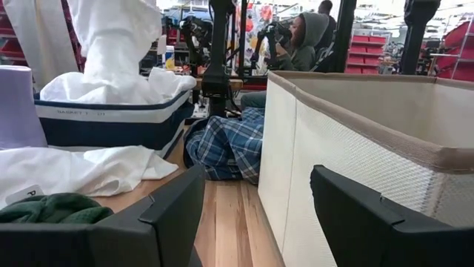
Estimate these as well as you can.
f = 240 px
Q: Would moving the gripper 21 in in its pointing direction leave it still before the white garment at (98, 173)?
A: no
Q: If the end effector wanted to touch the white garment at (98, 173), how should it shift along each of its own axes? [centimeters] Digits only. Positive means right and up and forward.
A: (-24.2, -13.5, 24.9)
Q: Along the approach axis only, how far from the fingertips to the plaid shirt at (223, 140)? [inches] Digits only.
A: 12.2
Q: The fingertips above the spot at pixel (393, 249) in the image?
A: yes
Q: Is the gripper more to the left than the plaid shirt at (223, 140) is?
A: no
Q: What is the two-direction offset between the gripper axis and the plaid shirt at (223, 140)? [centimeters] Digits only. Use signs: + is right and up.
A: (-4.0, -10.1)
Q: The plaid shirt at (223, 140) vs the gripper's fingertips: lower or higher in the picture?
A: higher
